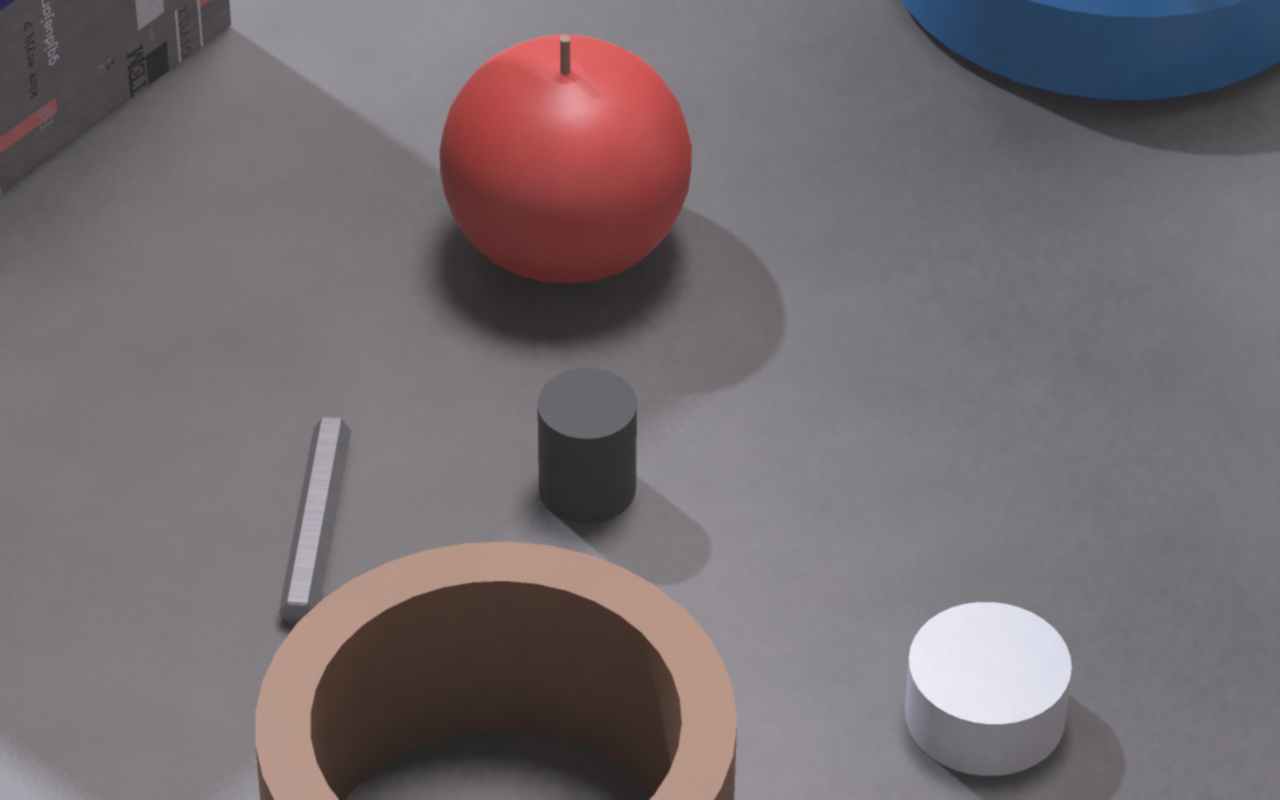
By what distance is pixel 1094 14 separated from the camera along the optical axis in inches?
43.45

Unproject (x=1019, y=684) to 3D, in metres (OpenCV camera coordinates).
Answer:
(0.082, 0.061, 0.969)

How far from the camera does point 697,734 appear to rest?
36.14 inches

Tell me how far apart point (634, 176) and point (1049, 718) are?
0.555ft

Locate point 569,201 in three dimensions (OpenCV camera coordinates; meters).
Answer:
(-0.016, -0.046, 1.042)

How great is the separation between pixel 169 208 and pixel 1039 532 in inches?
9.10

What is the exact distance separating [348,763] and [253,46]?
0.247 metres

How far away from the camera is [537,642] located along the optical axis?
37.80 inches

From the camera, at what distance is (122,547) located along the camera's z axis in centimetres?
101.9

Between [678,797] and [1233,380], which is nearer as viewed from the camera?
[678,797]

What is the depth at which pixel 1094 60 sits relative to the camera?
3.655ft

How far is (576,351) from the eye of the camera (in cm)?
106.4

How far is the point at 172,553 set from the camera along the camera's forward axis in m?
1.017

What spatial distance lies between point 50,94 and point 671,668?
0.848 feet

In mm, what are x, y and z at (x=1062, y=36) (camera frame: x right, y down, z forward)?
(104, -90, 1111)

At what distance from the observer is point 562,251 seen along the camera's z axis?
105.0 cm

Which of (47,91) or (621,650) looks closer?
(621,650)

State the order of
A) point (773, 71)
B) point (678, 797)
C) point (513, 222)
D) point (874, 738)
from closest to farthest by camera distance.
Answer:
point (678, 797), point (874, 738), point (513, 222), point (773, 71)

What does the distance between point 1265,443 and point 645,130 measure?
6.34 inches

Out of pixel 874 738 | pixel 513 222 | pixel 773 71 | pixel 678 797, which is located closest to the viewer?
pixel 678 797

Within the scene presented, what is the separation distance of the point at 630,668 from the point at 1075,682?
0.107 meters

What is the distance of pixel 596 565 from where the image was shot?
0.951 m

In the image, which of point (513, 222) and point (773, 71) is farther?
point (773, 71)
